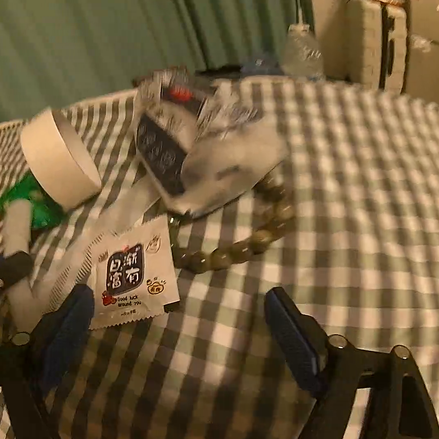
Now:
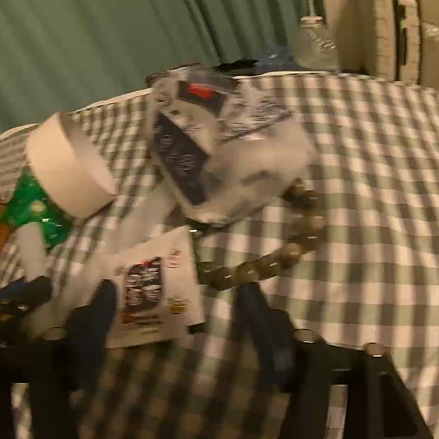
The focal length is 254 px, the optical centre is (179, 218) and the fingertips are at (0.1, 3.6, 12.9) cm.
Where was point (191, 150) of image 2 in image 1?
[171, 148]
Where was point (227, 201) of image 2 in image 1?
[203, 193]
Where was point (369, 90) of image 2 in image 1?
[342, 96]
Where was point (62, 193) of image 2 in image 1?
[52, 183]
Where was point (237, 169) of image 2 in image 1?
[212, 164]
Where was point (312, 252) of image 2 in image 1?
[281, 240]
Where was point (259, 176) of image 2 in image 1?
[232, 171]
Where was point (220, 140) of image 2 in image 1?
[197, 139]
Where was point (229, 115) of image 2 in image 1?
[206, 116]
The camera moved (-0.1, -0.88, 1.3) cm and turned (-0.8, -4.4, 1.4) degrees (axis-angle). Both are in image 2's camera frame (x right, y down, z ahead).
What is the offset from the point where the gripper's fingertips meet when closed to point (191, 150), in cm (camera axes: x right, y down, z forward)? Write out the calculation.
Match in image 1: (171, 148)
Lens distortion: small
Corrected for the turn = (171, 148) rotated by (0.8, 4.4, -1.4) degrees = (189, 144)
Disparity in y = 144 − 150 = -6 px, too small to triangulate
Estimated depth ≈ 14.4 cm
Right of the camera = (x − centre x) × depth / focal length = (191 − 179) × 14.4 / 254 = 0.7 cm
Down from the camera = (y − centre y) × depth / focal length = (150 − 218) × 14.4 / 254 = -3.9 cm
Offset = (right, down, depth) − fingertips = (0.7, -3.9, 14.4) − (0.1, 3.6, 12.9) = (0.6, -7.5, 1.5) cm
Between the fingers? no
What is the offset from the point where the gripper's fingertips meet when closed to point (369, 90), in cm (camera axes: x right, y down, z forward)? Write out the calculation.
Match in image 1: (342, 96)
Lens distortion: too large to triangulate
Estimated depth ≈ 13.9 cm
Right of the camera ≈ 15.0 cm
Down from the camera ≈ -10.2 cm
Offset = (right, down, depth) − fingertips = (15.0, -10.2, 13.9) − (0.1, 3.6, 12.9) = (14.9, -13.8, 1.0) cm
Between the fingers? no
